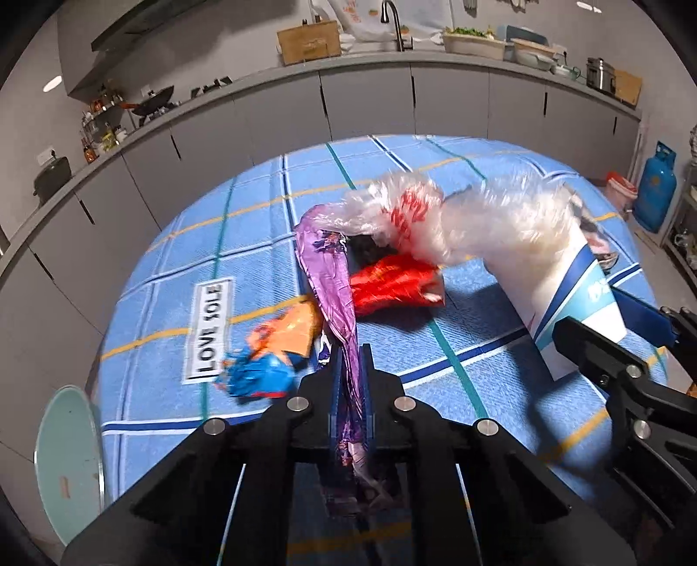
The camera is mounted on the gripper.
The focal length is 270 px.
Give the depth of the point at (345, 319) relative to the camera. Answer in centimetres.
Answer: Somewhere near 12.7 cm.
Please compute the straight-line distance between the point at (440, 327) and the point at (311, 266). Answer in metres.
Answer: Close to 0.090 m.
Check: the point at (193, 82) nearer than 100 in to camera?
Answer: yes
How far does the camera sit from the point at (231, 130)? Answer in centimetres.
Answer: Around 110.0 cm.
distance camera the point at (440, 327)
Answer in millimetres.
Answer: I'd estimate 166 mm.
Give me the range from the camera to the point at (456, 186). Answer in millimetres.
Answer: Roughly 274 mm from the viewpoint.
